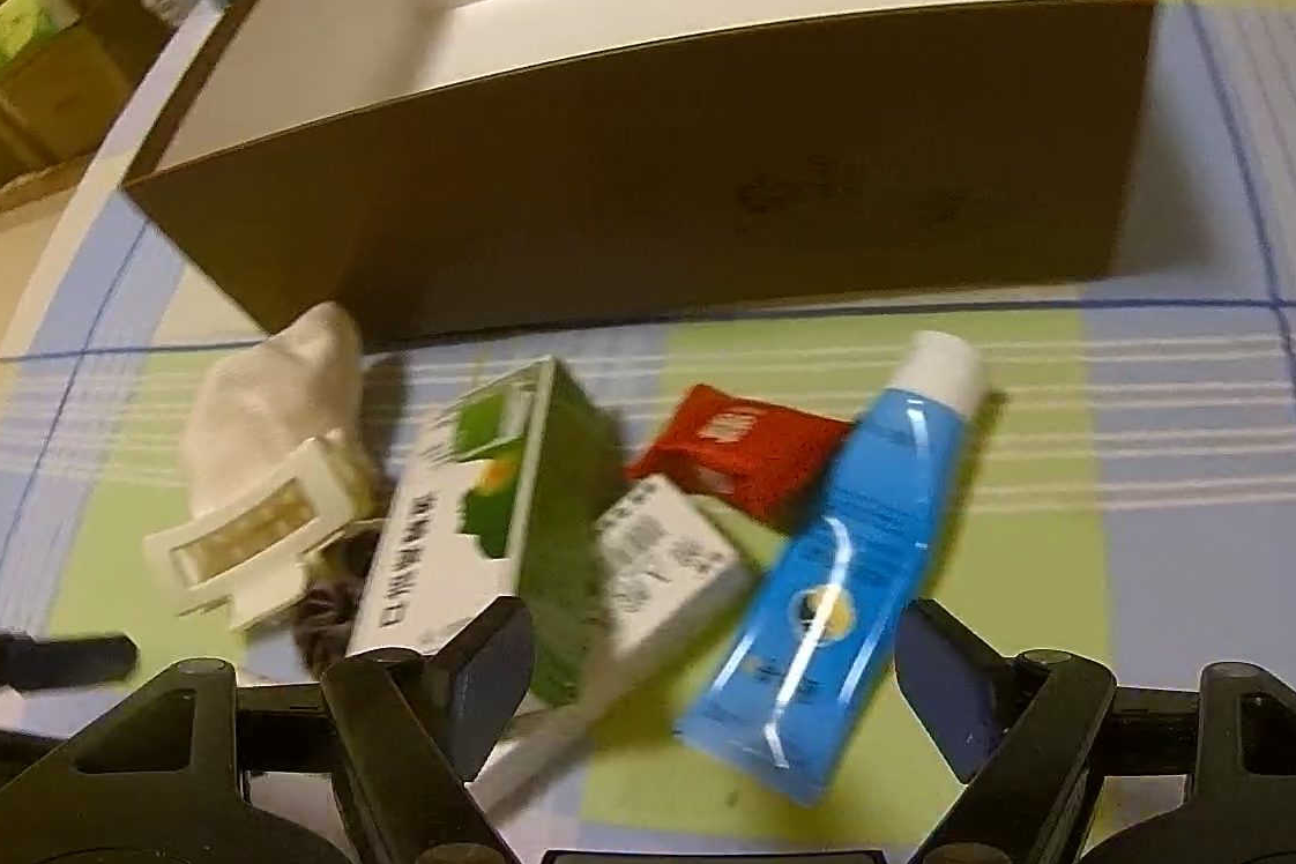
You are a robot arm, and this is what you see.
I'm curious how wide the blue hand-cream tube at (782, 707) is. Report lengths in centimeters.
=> 3.7
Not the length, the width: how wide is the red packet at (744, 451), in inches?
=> 1.3
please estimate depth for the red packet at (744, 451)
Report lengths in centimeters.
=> 25.0
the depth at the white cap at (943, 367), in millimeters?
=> 249
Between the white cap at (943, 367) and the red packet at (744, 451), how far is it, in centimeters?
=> 6.4
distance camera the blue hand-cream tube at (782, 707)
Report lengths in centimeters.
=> 23.1
